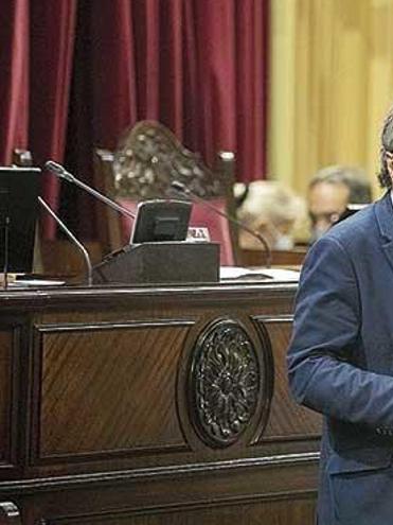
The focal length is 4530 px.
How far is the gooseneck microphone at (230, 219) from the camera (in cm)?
1338.3
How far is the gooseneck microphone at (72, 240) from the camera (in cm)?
1124.6
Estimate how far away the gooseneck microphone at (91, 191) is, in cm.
1138.3
